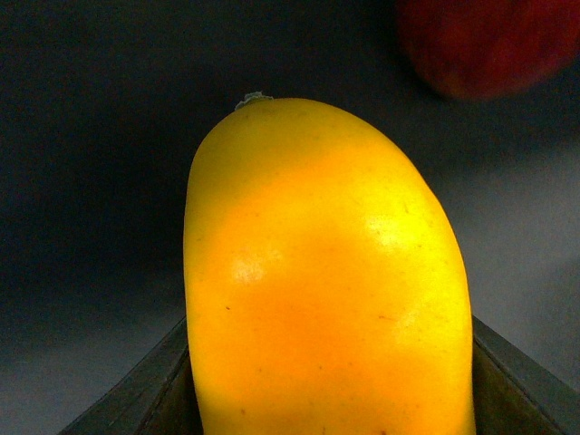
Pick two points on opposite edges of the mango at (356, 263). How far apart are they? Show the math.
True size: about 5.7 cm
Edges: (184, 263), (464, 263)
Apparent size = 464 - 184 = 280 px
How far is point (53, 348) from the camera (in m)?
0.156
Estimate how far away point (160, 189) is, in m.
0.168
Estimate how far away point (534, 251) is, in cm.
16.6
